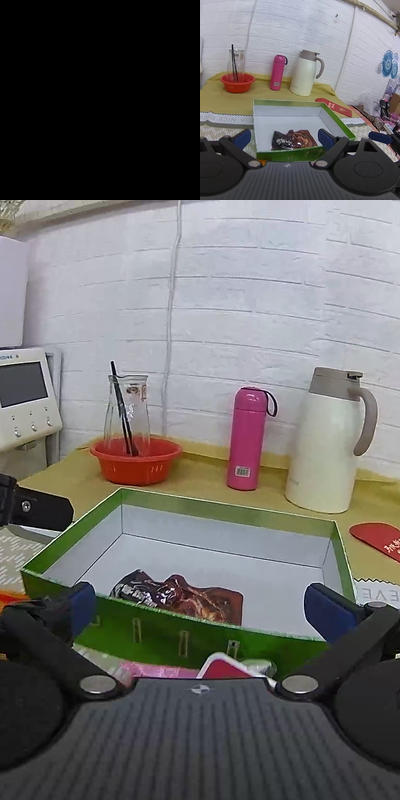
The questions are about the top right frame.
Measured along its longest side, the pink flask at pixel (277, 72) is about 0.201 metres.
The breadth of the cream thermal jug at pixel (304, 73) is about 0.146 metres.
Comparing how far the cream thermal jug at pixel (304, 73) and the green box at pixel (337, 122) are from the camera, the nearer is the green box.
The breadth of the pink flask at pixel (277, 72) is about 0.063 metres.
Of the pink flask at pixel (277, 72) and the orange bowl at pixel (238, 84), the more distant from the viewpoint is the pink flask.
